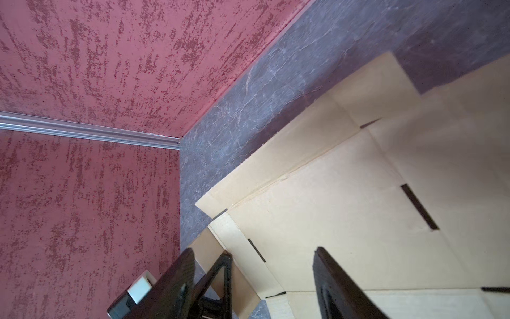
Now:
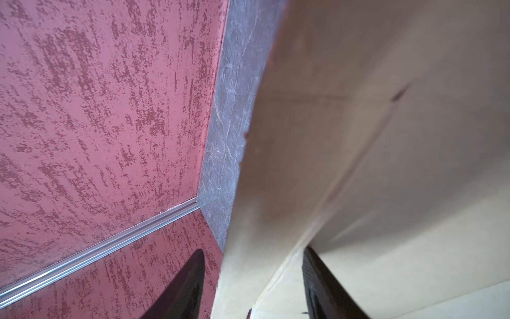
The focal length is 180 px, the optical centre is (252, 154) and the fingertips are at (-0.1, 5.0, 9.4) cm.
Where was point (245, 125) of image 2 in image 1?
[267, 106]
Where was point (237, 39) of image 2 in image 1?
[303, 34]
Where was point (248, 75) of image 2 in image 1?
[295, 69]
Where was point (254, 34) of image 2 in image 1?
[319, 41]
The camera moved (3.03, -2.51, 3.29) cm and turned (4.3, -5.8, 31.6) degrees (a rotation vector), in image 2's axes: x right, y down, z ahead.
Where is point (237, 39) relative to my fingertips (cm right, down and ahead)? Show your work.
Same point in image 1: (303, 34)
Lens distortion: small, but non-square pixels can throw off triangulation
Depth ≈ 26.0 cm
Right of the camera ≈ -2.1 cm
Down from the camera ≈ -15.6 cm
From the fingertips = (right, down, depth) − fingertips = (-2.1, -15.6, 26.0) − (-0.1, 5.0, 9.4) = (-2.0, -20.6, 16.6) cm
Is that point where the fingertips would close? no
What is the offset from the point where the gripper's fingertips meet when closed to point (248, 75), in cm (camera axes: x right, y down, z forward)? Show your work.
Same point in image 1: (295, 69)
Lens distortion: small, but non-square pixels can throw off triangulation
Depth ≈ 26.4 cm
Right of the camera ≈ -0.5 cm
Down from the camera ≈ -10.9 cm
From the fingertips = (right, down, depth) − fingertips = (-0.5, -10.9, 26.4) − (-0.1, 5.0, 9.4) = (-0.4, -15.9, 17.0) cm
Is that point where the fingertips would close? no
